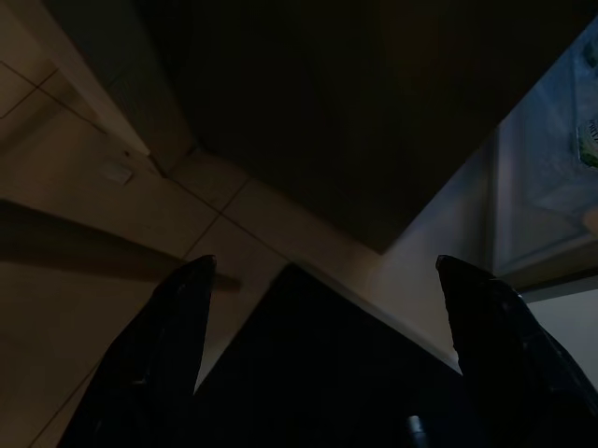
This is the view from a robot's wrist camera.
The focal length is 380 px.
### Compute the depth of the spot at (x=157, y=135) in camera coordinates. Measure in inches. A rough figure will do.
30in

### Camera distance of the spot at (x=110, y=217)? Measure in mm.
839mm

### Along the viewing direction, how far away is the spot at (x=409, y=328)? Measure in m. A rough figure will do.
0.76m

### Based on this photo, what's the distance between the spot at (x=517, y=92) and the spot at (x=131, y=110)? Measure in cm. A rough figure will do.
60cm

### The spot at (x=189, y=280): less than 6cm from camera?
no

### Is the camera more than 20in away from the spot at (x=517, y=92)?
no

